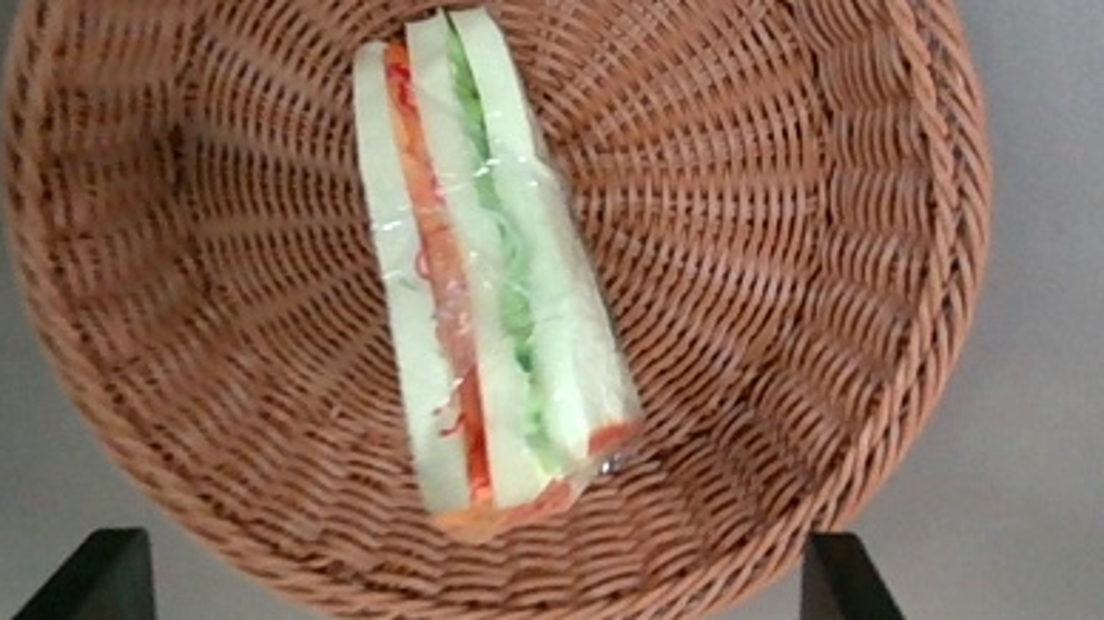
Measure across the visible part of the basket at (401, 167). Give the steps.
Actual size ≈ 28.9 cm
Endpoints: (4, 167), (988, 167)
Size in the image = 988 − 4 = 984 px
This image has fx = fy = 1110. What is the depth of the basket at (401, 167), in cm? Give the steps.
Distance = focal length × actual size ÷ size in the image = 1110 × 28.9 ÷ 984 = 32.6 cm
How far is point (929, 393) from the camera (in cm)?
31.7
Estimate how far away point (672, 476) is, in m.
0.375
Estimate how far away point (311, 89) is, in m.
0.358
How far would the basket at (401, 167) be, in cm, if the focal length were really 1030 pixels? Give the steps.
Distance = focal length × actual size ÷ size in the image = 1030 × 28.9 ÷ 984 = 30.3 cm
